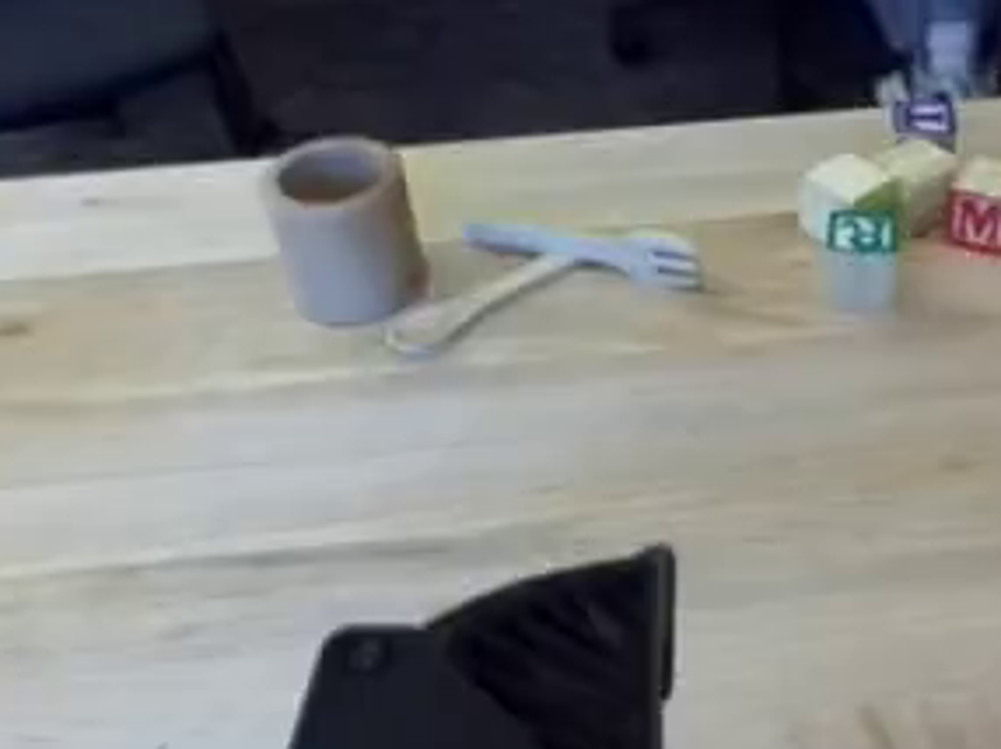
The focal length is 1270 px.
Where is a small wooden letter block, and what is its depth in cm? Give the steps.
Position in the image: (992, 183)
Edges: (980, 253), (995, 163)
Size in the image = √((995 − 980)² + (253 − 163)²) = 91 px
True size ≈ 3.8 cm
Depth = focal length × true size ÷ size in the image = 1270 × 3.8 ÷ 91 = 53.0 cm
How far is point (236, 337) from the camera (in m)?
0.544
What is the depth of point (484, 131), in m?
2.262
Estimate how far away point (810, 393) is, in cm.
50.1
